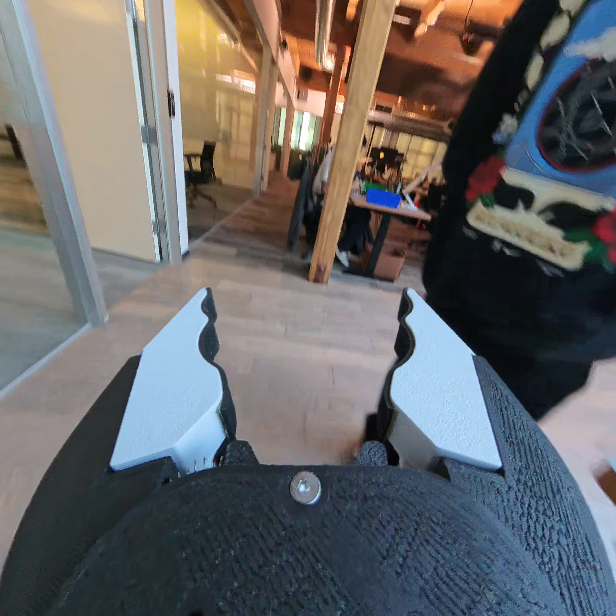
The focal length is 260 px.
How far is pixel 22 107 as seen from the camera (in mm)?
948

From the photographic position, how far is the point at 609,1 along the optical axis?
265 millimetres

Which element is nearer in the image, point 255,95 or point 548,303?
point 548,303

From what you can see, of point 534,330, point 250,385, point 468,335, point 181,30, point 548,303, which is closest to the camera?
point 548,303

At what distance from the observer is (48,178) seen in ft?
3.519

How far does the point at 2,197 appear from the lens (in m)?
2.885

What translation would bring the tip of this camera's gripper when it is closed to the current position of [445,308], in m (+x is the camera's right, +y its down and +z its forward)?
(0.269, 0.014, 0.353)

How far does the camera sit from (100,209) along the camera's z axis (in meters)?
2.050

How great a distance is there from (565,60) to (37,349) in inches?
76.46

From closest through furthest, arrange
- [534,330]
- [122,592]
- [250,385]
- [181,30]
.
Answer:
[122,592] → [534,330] → [250,385] → [181,30]

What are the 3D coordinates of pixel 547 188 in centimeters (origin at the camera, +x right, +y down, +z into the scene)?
(31.5, -15.7, 34.0)

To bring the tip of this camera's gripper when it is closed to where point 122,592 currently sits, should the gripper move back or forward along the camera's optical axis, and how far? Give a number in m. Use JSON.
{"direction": "back", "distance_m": 0.115}

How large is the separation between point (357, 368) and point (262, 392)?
591 mm

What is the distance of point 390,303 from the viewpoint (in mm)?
2360

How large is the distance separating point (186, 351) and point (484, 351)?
0.543 m

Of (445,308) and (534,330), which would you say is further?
(445,308)

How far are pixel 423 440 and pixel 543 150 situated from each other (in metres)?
0.453

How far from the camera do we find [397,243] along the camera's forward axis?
4149mm

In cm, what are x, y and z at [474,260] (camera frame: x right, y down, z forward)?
(28.1, -8.0, 43.7)

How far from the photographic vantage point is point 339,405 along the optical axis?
128.5 cm

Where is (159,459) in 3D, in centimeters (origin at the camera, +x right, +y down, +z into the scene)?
(-3.4, 3.5, 5.9)

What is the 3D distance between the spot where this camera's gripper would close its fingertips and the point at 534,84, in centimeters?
42.9

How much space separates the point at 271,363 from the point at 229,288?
882mm

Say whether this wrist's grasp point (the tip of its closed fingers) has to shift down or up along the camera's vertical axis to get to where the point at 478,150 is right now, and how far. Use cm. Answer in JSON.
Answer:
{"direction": "up", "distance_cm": 22.9}

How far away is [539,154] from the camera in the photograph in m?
0.338

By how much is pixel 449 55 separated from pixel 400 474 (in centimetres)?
740.2
